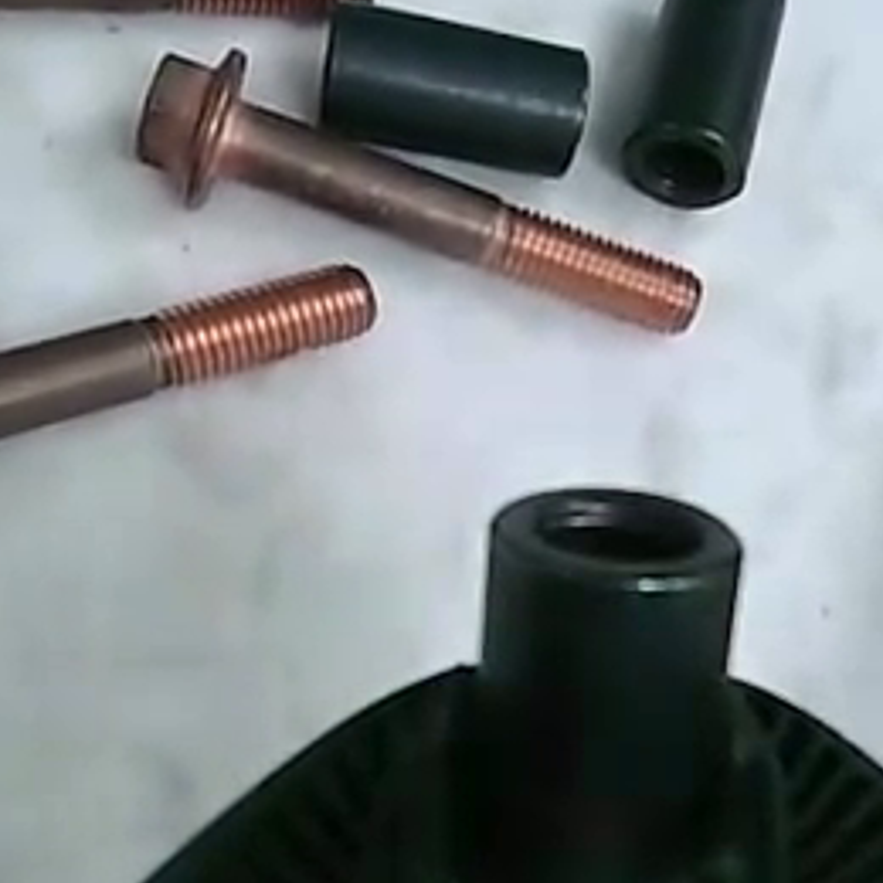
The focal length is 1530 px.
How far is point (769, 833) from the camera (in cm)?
11.4
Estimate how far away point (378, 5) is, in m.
0.216
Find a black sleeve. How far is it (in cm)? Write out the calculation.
Location: (592, 745)
Edges: (453, 748), (752, 748)
Apparent size = 752 - 453 = 299 px
True size: about 2.4 cm
Depth = focal length * true size / apparent size = 1530 * 2.4 / 299 = 12.3 cm
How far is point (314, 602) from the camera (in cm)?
18.1
